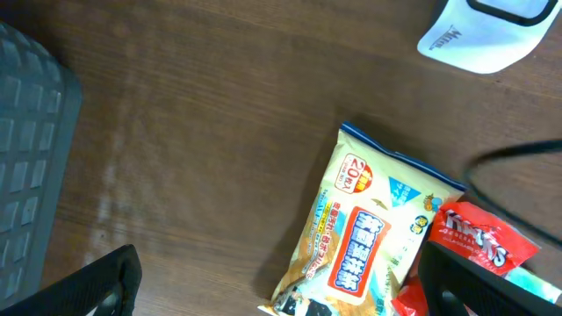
Along the viewing direction, how far away is point (329, 57)?
A) 17.6 centimetres
B) 31.5 centimetres
Answer: B)
Along the viewing direction, how far away is point (86, 90)?
A) 31.6 centimetres
B) 17.3 centimetres
Answer: A)
Along the viewing direction, how far away is point (269, 154)?
A) 4.3 centimetres
B) 8.4 centimetres
C) 16.4 centimetres
D) 31.7 centimetres
Answer: D)
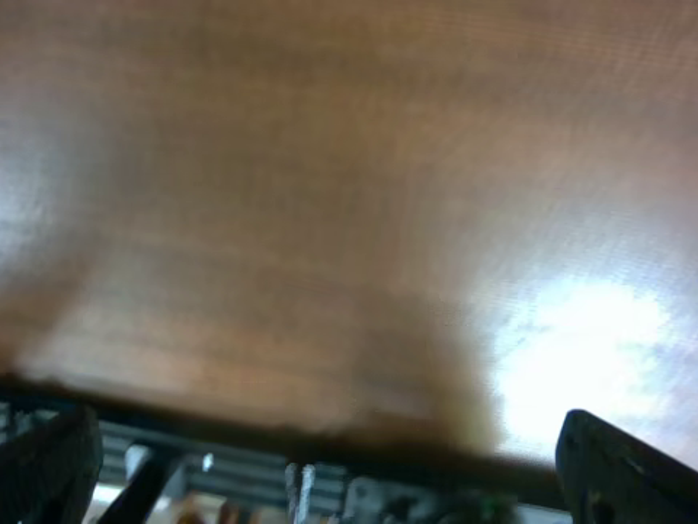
Along the viewing direction, how far away is point (521, 453)?
A) 4.3 centimetres
B) 8.6 centimetres
C) 35.4 centimetres
D) 17.5 centimetres
Answer: C)
Along the viewing direction, how far away is point (591, 307)?
A) 62.3 centimetres
B) 30.4 centimetres
Answer: B)
Along the viewing direction, how far away is point (697, 286)?
A) 29.1 centimetres
B) 16.8 centimetres
Answer: A)
